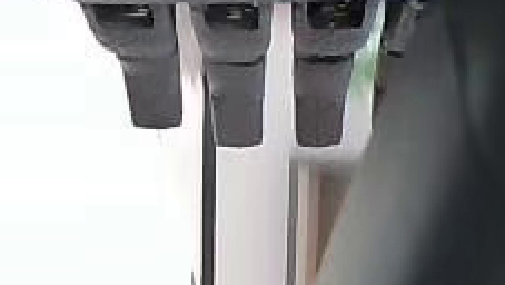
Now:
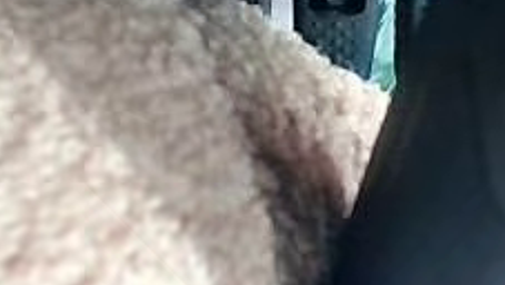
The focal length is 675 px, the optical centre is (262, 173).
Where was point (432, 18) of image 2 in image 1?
on the gripper
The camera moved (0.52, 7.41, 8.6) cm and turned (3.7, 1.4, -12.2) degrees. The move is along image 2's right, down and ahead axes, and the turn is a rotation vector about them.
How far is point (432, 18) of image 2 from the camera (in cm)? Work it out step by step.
Match in image 1: it moves with the camera, so can't triangulate
Depth by eye: about 6.5 cm
